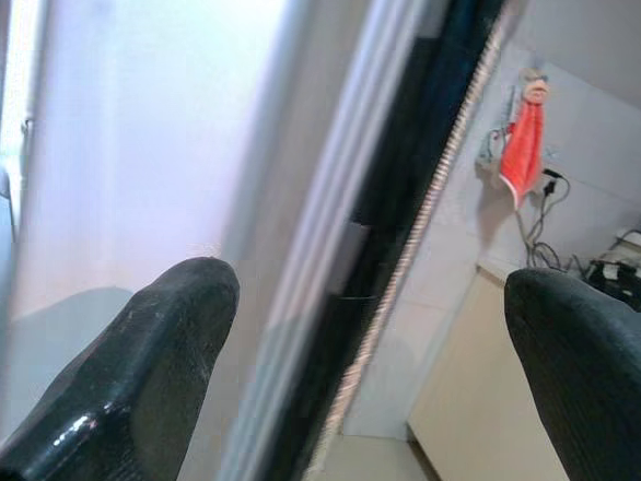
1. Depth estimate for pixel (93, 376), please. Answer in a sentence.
Relative to the camera, pixel (93, 376) sits at a depth of 0.061 metres.
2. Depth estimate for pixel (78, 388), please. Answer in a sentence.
Relative to the camera, pixel (78, 388) sits at a depth of 0.060 metres.
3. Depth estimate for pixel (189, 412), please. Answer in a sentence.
Relative to the camera, pixel (189, 412) sits at a depth of 0.076 metres.
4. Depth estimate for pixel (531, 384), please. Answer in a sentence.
Relative to the camera, pixel (531, 384) sits at a depth of 0.090 metres.
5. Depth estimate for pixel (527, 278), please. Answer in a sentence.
Relative to the camera, pixel (527, 278) sits at a depth of 0.094 metres.
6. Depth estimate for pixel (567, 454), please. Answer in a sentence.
Relative to the camera, pixel (567, 454) sits at a depth of 0.077 metres.
